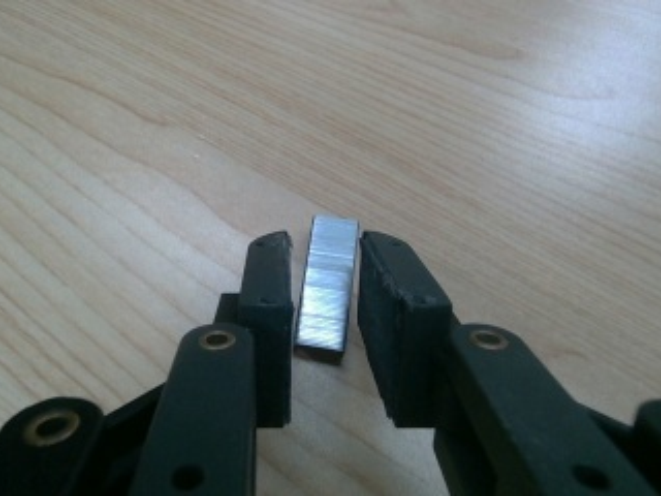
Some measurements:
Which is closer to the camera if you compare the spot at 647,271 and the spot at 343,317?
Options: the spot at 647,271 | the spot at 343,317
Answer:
the spot at 343,317
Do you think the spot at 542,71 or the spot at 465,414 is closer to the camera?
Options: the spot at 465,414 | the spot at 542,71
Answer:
the spot at 465,414
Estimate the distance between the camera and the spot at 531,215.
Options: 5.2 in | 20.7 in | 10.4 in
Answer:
5.2 in
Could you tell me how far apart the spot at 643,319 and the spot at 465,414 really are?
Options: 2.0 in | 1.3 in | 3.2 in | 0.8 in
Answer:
3.2 in
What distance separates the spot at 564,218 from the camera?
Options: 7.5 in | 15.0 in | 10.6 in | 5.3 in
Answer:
5.3 in
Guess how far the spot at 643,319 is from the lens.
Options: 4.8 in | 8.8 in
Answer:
4.8 in
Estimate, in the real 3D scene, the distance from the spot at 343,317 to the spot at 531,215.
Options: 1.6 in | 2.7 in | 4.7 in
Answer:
2.7 in
